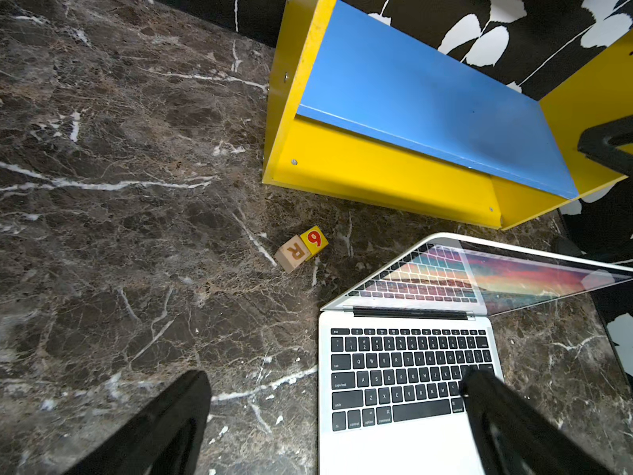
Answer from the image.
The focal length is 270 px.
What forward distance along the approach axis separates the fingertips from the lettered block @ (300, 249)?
22.1 centimetres
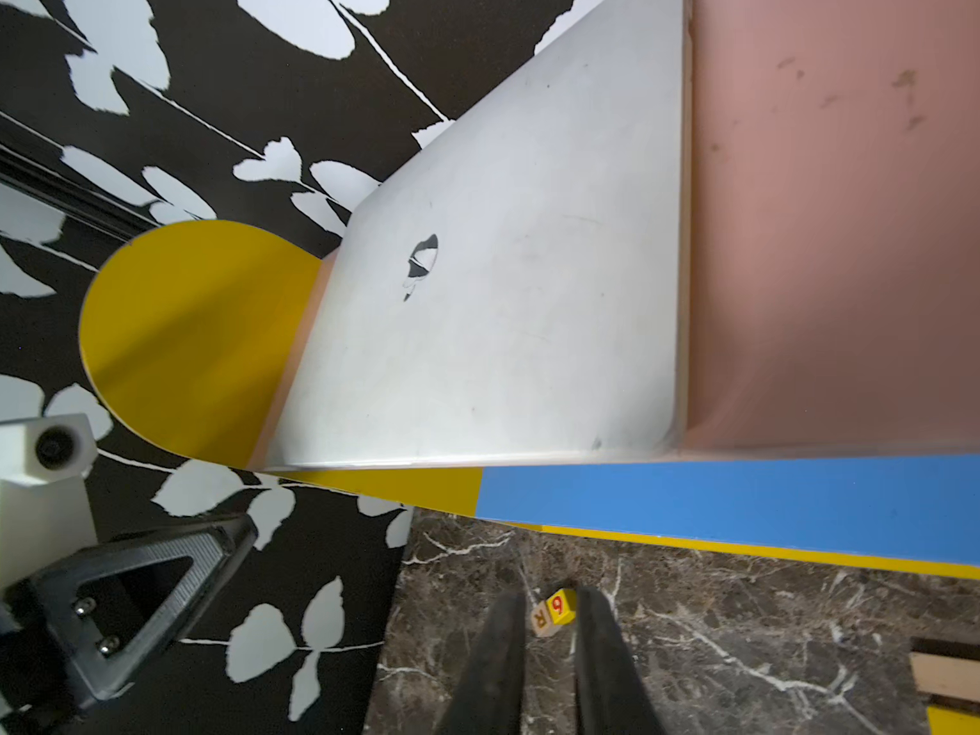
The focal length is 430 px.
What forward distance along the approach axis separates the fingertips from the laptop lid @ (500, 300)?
11.2 centimetres
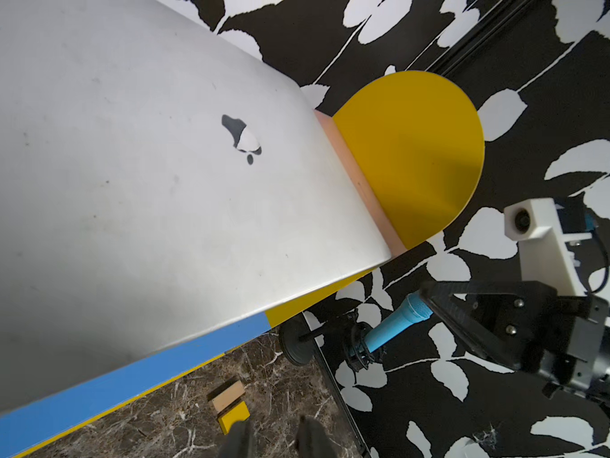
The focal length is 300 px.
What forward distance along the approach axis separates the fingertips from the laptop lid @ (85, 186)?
5.0 centimetres
